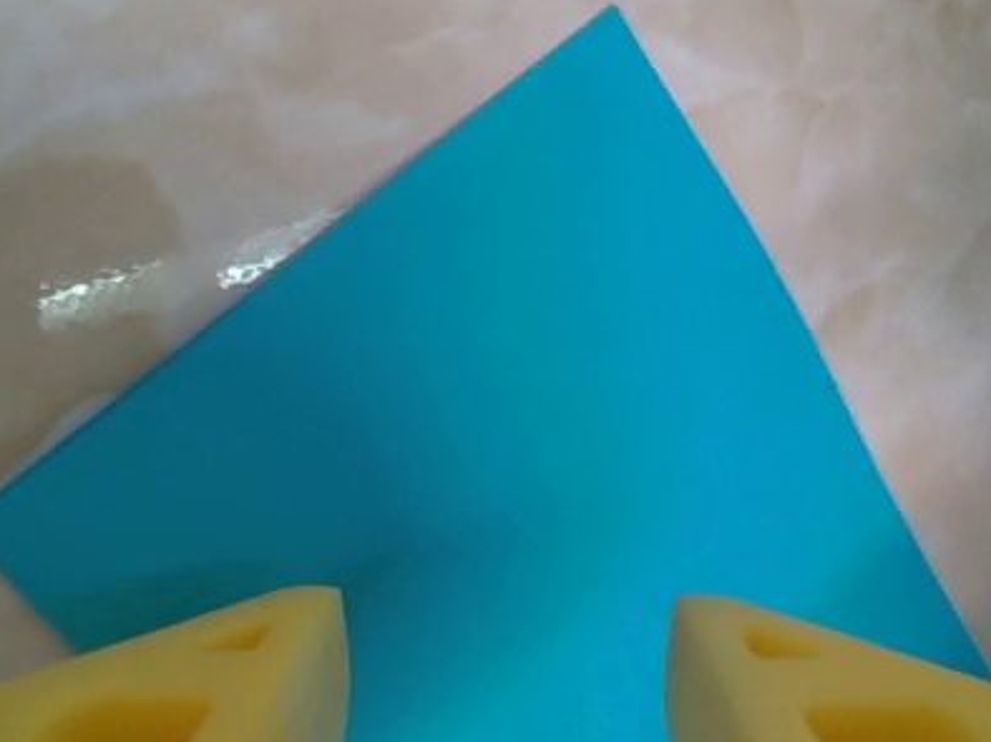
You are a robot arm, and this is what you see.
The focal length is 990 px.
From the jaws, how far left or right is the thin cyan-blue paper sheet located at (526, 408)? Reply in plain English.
The TCP must translate sideways to align with the thin cyan-blue paper sheet located at (526, 408), by 0.2 centimeters right.
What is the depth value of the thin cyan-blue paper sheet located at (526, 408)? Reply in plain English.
From the lens, the thin cyan-blue paper sheet located at (526, 408) is about 12.0 centimeters away.
